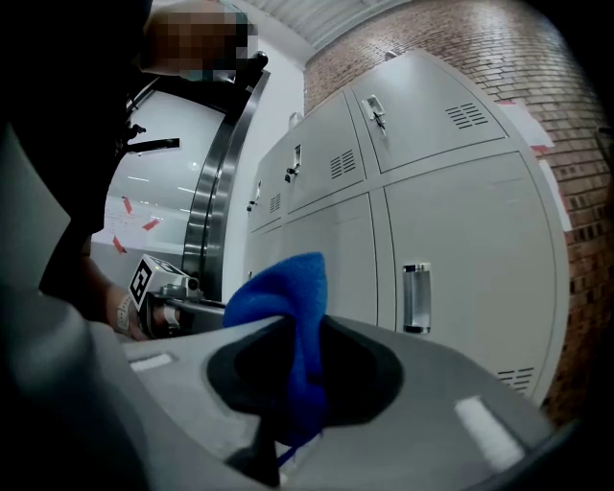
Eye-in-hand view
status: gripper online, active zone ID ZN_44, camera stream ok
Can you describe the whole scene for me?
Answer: A blue cloth is held in a gripper in front of a bank of grey metal lockers with handles and vents. A brick wall is on the right, and a person in dark clothing with a blurred face is on the left. Near that person there's a device with a black and white marker on it, with a glass panel bearing red tape behind.
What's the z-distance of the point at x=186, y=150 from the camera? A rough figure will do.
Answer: I'd say 640 millimeters.
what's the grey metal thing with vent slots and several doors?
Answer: A set of lockers or cabinets
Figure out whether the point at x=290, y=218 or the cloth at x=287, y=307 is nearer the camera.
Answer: The cloth at x=287, y=307 is nearer the lens.
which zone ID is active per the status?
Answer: ZN_44
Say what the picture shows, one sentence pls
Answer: A fisheye wrist view of a gripper with a blue cloth in front of grey metal lockers, with a person at the left and a brick wall at the right.
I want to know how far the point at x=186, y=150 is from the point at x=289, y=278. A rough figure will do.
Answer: Best guess: 1094 millimeters.
